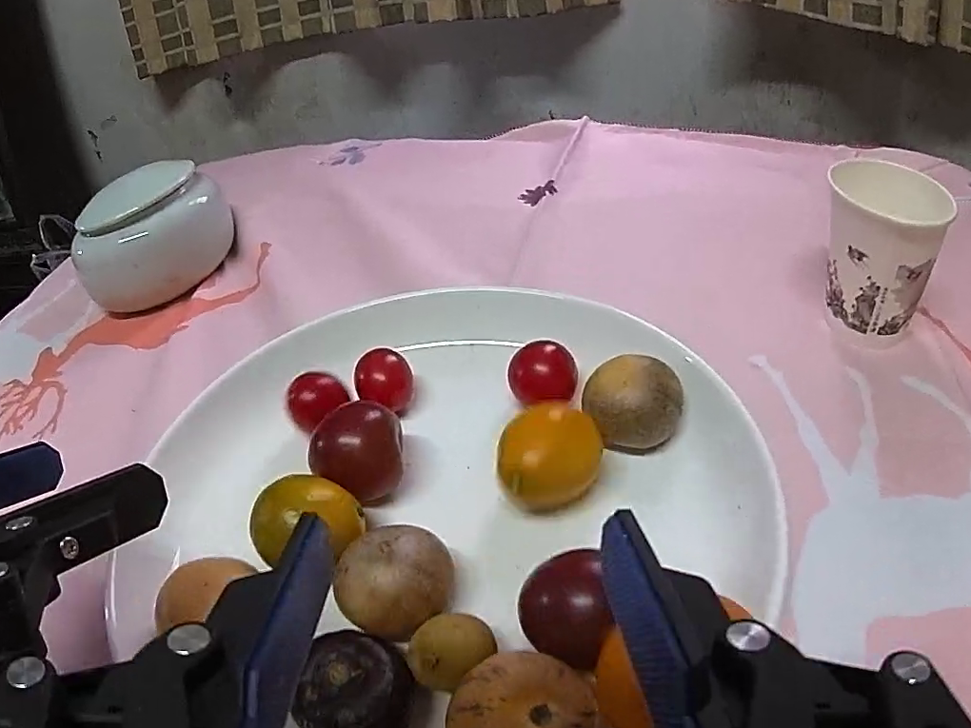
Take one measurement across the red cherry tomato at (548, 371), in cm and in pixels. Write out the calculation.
Real size ≈ 3.0 cm
Edges: (507, 376), (577, 368)
Apparent size = √((577 − 507)² + (376 − 368)²) = 70 px
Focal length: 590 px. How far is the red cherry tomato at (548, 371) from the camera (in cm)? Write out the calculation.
Distance = focal length × real size ÷ apparent size = 590 × 3.0 ÷ 70 = 25.3 cm
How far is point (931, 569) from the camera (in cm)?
16.4
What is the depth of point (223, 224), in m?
0.42
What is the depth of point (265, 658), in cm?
7.7
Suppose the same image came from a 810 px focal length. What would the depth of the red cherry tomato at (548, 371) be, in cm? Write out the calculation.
Distance = focal length × real size ÷ apparent size = 810 × 3.0 ÷ 70 = 34.7 cm
